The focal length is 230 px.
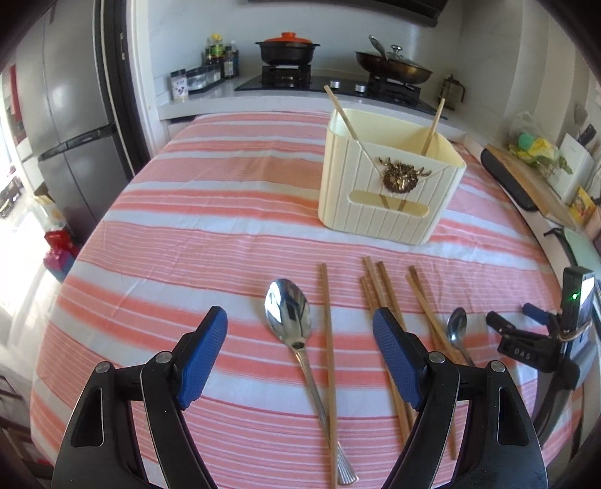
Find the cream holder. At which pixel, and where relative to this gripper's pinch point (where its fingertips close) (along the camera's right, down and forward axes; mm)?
(387,196), offset (98, -93, 107)

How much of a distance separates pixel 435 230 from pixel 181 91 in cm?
82.4

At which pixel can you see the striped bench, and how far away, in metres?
[188,241], 0.270 metres

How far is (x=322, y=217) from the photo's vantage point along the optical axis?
29.6 centimetres

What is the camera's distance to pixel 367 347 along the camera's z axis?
0.648 ft

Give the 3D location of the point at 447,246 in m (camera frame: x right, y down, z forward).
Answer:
(0.212, -0.003, 0.284)

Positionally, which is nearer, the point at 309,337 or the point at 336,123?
the point at 309,337

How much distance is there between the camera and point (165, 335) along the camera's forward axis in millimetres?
192

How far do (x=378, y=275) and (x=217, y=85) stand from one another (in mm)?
929

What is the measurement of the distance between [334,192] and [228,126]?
42.2cm

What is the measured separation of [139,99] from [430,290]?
2.778 ft

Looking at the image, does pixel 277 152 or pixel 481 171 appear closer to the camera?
pixel 277 152

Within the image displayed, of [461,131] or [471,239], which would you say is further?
[461,131]

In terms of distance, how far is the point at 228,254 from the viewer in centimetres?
25.9

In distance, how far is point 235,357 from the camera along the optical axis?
187 millimetres

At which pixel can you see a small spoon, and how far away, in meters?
(456,327), 0.192 meters

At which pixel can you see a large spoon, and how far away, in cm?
(289, 320), 20.0 cm

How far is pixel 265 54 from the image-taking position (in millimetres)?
644

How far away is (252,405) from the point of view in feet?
0.524

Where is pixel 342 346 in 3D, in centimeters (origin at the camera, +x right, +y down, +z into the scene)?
(4.1, 9.0, 19.8)

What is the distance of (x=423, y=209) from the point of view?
0.240 meters
